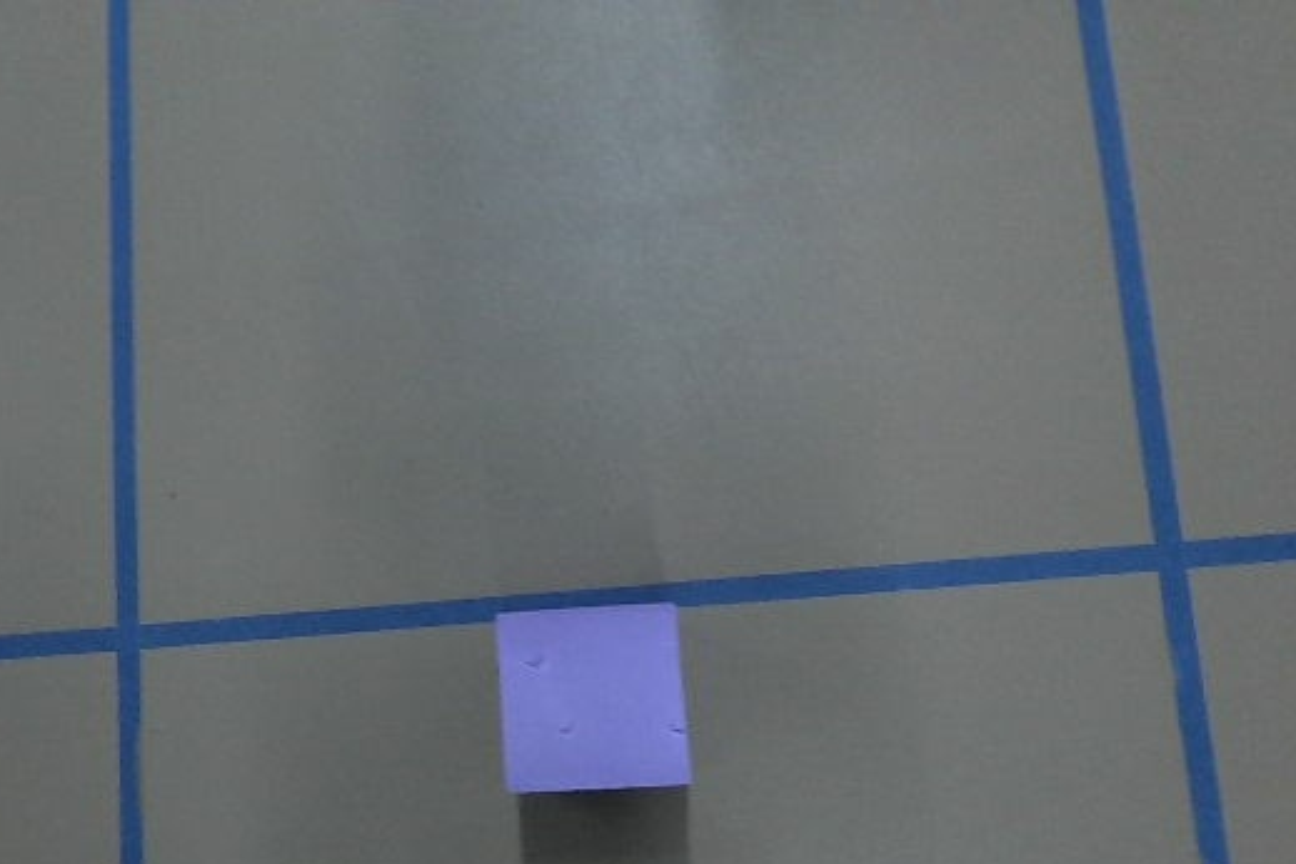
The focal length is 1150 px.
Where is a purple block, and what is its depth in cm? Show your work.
Pixel: (595, 697)
Opposite edges: (503, 704), (683, 693)
Span in pixels = √((683 − 503)² + (704 − 693)²) = 180 px
Real span ≈ 6.0 cm
Distance = focal length × real span / span in pixels = 1150 × 6.0 / 180 = 38.3 cm
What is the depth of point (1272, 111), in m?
0.439
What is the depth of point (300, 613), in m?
0.463
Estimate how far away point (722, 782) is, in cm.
43.4
